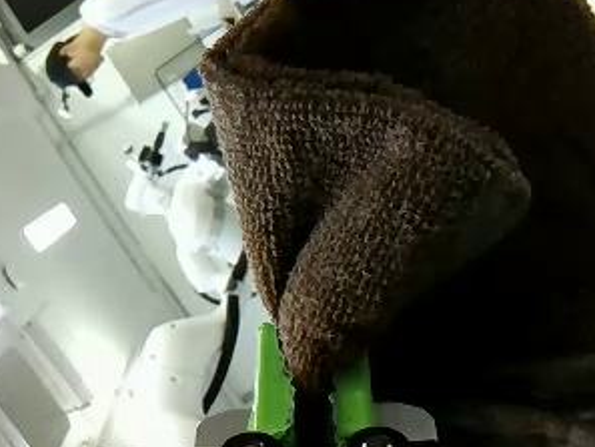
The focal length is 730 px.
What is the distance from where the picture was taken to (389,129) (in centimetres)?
11.4

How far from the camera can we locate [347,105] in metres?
0.115

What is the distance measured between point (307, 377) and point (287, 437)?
0.046 feet

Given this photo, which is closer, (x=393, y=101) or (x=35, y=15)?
(x=393, y=101)

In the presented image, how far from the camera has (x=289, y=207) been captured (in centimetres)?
12.5

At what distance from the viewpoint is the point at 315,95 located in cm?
11.6

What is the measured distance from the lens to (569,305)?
146 millimetres

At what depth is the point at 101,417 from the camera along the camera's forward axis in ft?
12.269

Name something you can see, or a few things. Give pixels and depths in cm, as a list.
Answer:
- dark brown cloth (479, 155): 11.2 cm

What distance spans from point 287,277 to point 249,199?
1.5cm

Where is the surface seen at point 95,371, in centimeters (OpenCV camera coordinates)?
(-112.1, 85.7, 398.6)

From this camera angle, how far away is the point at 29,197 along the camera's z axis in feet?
14.984

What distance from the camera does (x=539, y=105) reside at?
0.134 m

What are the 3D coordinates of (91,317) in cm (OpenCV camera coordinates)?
(-126.0, 59.9, 438.6)

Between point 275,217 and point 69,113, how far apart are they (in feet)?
19.815

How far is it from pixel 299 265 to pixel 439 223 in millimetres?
25

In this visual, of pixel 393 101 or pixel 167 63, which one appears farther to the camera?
pixel 167 63

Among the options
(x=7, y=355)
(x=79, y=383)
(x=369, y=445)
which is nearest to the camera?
(x=369, y=445)
